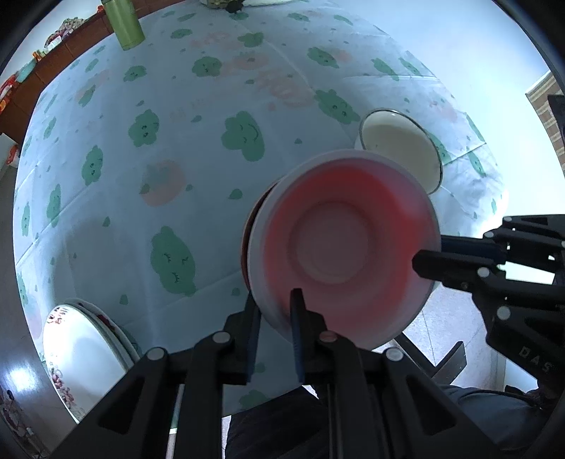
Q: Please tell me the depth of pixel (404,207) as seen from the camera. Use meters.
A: The depth is 0.12 meters.
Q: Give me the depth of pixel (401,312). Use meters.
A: That's 0.12 meters.
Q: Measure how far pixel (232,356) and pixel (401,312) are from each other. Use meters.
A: Roughly 0.11 meters in a straight line.
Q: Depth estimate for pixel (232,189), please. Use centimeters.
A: Estimated at 21 centimeters.
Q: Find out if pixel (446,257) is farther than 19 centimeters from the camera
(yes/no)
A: no
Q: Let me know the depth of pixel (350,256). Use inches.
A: About 6 inches.
